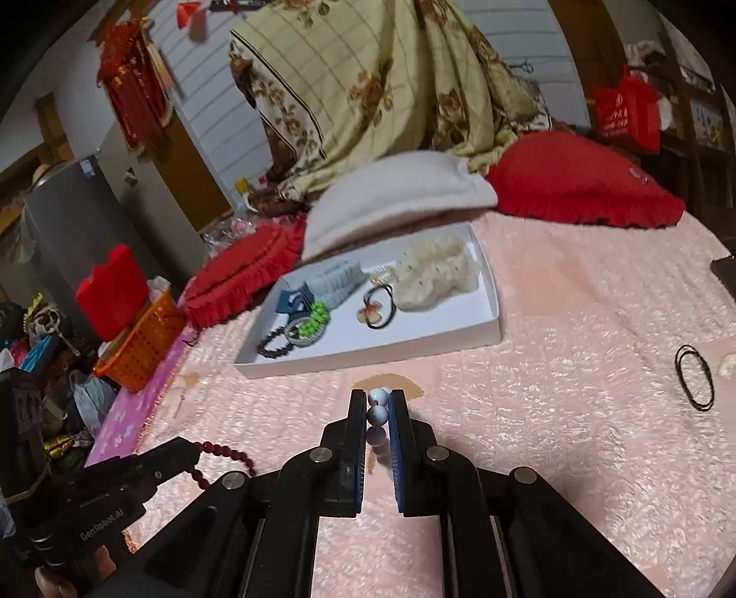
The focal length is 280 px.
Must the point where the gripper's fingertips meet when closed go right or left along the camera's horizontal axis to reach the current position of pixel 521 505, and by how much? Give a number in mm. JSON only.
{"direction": "right", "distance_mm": 38}

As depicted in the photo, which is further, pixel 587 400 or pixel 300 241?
pixel 300 241

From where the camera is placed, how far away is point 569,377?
193mm

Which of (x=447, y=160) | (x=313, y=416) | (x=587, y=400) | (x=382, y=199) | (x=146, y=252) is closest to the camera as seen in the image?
(x=587, y=400)

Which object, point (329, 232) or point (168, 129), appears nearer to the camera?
point (329, 232)

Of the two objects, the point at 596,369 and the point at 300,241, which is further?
the point at 300,241

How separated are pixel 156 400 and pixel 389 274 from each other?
20.62 inches

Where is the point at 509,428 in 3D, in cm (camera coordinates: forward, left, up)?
(19.1, -10.7, -7.9)

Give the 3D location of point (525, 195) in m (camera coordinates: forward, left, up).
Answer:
(0.388, -0.260, 0.220)

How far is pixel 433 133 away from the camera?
2.608 feet

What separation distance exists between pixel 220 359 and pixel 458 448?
416mm

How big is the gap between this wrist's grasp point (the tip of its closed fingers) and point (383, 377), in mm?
154

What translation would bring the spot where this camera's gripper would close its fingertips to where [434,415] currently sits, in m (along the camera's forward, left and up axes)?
(0.100, -0.054, -0.039)

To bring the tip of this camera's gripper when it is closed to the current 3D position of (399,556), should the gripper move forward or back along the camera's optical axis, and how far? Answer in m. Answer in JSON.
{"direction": "forward", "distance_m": 0.022}

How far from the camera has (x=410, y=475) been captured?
7.4 cm

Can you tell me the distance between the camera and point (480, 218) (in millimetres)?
420

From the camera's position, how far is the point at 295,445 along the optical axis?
0.261 m

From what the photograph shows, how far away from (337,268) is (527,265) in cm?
26.1

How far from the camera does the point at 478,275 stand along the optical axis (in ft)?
1.087

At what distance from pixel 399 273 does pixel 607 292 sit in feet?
0.836

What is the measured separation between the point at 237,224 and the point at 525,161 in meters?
1.048

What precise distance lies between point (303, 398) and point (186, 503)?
212 millimetres

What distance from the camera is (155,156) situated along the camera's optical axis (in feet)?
3.299

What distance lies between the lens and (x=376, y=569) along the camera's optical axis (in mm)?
148

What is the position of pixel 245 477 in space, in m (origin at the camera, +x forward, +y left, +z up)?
(0.066, 0.035, -0.042)

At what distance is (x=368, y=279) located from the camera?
0.423 meters

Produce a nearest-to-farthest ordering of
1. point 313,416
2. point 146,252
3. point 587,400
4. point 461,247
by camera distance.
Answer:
point 587,400
point 313,416
point 461,247
point 146,252
